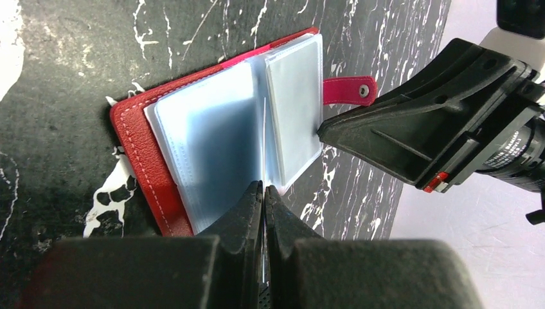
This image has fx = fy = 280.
**Question:** Please tell me the depth of the spot at (454,89) as seen from the camera.
A) 17.9 centimetres B) 9.9 centimetres
**Answer:** A)

**Question:** Is the spot at (409,163) or is the spot at (414,40) the farther one from the camera?
A) the spot at (414,40) B) the spot at (409,163)
**Answer:** A)

**Question:** the depth at the spot at (148,213)?
A) 1.9 centimetres B) 6.8 centimetres C) 3.6 centimetres D) 12.8 centimetres
**Answer:** D)

**Question:** Length of the straight line joining the spot at (407,33) and the spot at (454,89)?
A) 19.3 centimetres B) 28.2 centimetres
**Answer:** B)

**Question:** Depth estimate for the spot at (160,84), please.
A) 6.1 centimetres B) 11.8 centimetres
**Answer:** B)

